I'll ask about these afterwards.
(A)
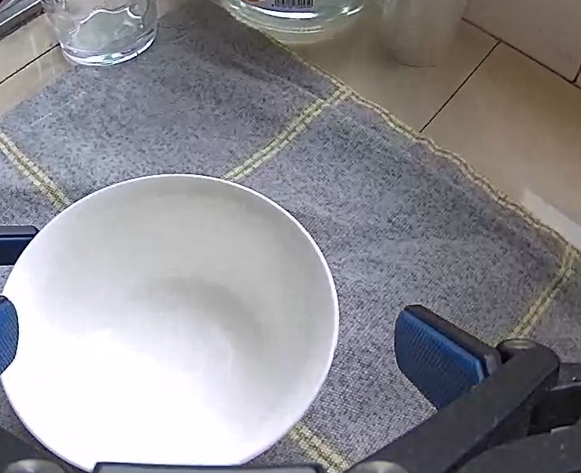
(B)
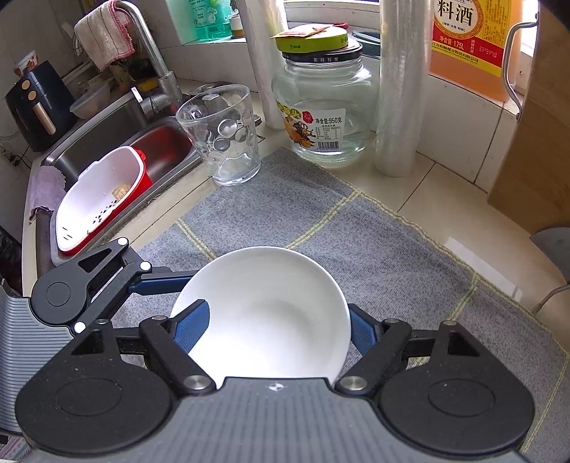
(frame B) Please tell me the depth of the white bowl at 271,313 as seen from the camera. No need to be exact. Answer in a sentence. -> Judging by eye, the white bowl at 271,313 is 16 centimetres from the camera.
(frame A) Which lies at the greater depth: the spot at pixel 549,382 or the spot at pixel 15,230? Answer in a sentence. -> Of the spot at pixel 549,382 and the spot at pixel 15,230, the one farther from the camera is the spot at pixel 15,230.
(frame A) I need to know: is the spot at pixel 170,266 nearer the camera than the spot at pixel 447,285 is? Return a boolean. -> true
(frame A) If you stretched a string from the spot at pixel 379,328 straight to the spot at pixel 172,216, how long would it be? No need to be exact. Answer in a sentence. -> The vector from the spot at pixel 379,328 to the spot at pixel 172,216 has a length of 10 centimetres.
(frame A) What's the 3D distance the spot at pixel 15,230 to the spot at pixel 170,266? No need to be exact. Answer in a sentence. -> Taking depth into account, the spot at pixel 15,230 and the spot at pixel 170,266 are 6 centimetres apart.
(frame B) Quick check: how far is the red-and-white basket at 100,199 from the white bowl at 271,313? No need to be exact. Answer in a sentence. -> The straight-line distance between the red-and-white basket at 100,199 and the white bowl at 271,313 is 46 centimetres.
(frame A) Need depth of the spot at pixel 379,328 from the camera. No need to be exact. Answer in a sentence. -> The camera is separated from the spot at pixel 379,328 by 24 centimetres.
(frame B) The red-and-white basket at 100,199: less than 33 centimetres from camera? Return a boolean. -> false
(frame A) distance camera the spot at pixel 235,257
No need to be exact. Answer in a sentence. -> Measured from the camera, the spot at pixel 235,257 is 21 centimetres away.
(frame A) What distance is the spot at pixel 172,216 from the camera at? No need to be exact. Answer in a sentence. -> Seen from the camera, the spot at pixel 172,216 lies at a depth of 21 centimetres.
